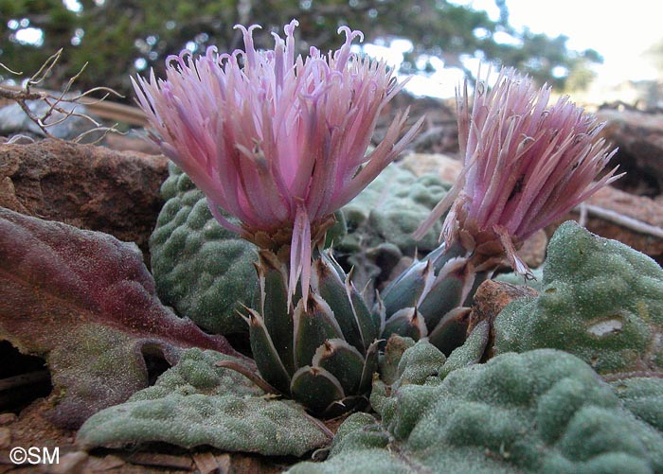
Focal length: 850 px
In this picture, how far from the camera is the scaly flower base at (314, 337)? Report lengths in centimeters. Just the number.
10.5

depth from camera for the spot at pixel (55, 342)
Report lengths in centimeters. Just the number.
10.4

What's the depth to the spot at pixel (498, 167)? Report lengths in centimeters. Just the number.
10.9

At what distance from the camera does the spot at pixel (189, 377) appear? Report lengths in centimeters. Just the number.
10.7

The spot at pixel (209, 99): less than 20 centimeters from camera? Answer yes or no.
Yes.

